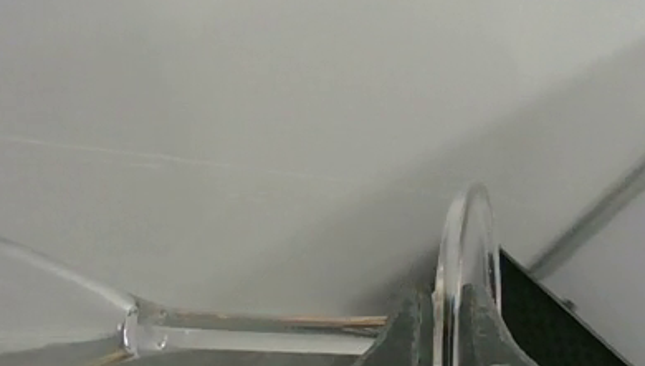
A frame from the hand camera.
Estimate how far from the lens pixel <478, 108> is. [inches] Estimated at 29 in.
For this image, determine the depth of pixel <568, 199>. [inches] Estimated at 39 in.
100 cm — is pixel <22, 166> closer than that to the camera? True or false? true
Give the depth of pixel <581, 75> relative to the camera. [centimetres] Its depth is about 77 cm.
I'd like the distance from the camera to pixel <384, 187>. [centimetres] I'd estimate 78 cm.
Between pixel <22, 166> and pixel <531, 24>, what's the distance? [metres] It's about 0.45 m.
